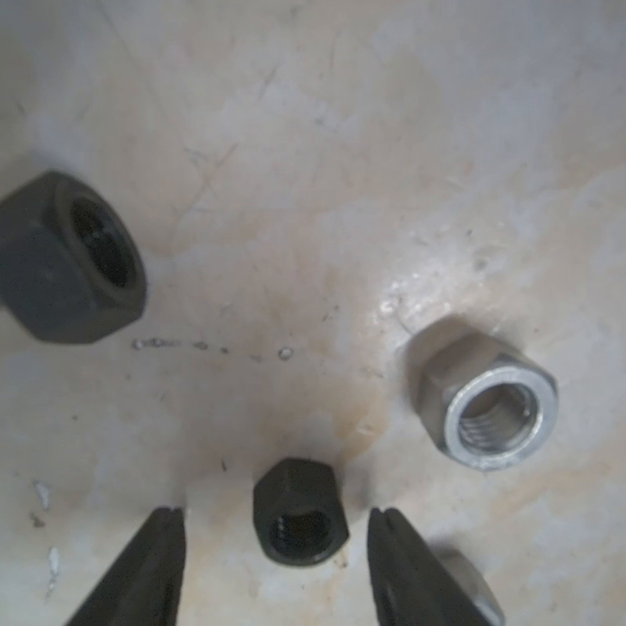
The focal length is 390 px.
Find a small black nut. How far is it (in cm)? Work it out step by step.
Location: (301, 511)
Endpoints: (253, 522), (341, 502)
Apparent size = √((341 - 253)² + (522 - 502)²) = 90 px
Actual size ≈ 2.0 cm
Distance = focal length × actual size / apparent size = 390 × 2.0 / 90 = 8.7 cm
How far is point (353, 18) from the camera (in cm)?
6.3
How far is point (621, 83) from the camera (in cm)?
6.8
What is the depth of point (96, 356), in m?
0.082
